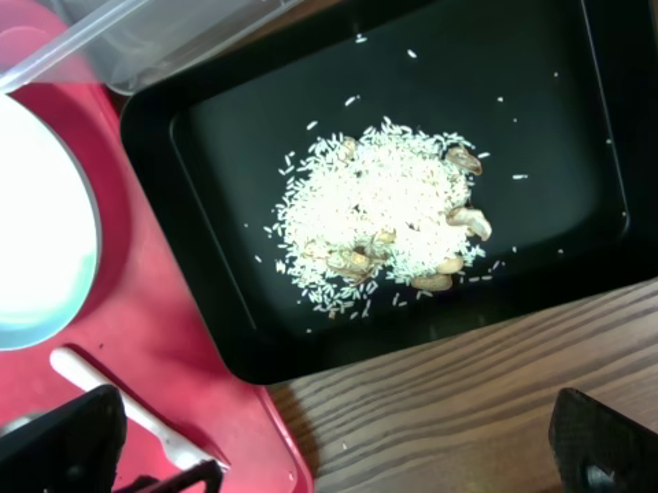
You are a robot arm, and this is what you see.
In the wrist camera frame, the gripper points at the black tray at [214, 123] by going up.
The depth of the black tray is 27.3 cm.
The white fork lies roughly 29.9 cm from the fingertips.
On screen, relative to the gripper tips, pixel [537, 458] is lower.
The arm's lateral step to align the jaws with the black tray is 7.7 cm left.
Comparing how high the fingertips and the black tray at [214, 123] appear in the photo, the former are lower.
